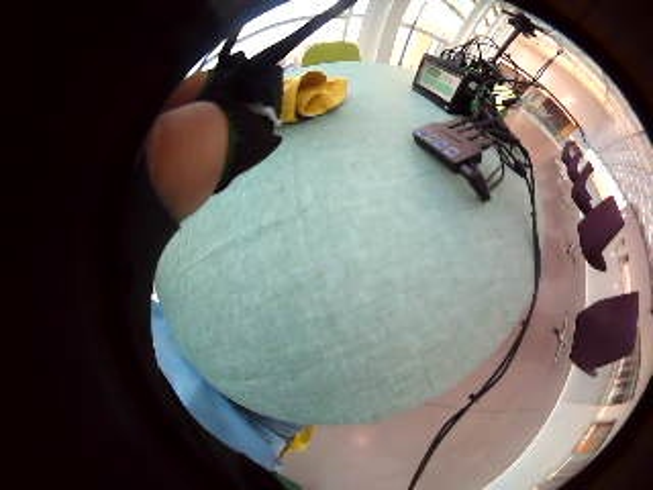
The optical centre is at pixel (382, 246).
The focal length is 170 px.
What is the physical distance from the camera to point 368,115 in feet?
0.637

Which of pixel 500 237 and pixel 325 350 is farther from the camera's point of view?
pixel 500 237

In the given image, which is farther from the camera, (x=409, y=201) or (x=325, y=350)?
(x=409, y=201)

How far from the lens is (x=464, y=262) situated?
15.4cm

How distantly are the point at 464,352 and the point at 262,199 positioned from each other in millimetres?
265

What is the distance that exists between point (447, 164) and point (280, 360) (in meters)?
0.255

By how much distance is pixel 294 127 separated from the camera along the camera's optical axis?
0.592 ft

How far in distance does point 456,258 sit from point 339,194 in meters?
0.131

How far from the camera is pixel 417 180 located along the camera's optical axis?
0.558ft

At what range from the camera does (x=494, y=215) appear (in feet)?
0.562

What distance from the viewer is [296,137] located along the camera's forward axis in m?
0.175

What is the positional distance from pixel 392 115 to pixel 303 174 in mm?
161

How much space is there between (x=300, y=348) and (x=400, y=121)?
0.296 m

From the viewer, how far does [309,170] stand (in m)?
0.163

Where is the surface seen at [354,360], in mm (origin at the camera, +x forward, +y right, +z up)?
(121, -25, -97)

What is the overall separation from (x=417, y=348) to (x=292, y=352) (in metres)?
0.111

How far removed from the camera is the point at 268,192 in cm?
15.0

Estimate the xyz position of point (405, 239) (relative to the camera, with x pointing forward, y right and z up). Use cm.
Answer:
(15.4, 2.1, 0.7)

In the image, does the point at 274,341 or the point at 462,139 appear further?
the point at 462,139

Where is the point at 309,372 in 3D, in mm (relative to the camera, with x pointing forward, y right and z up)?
(109, -64, -109)

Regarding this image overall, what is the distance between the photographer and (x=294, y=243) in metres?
0.139
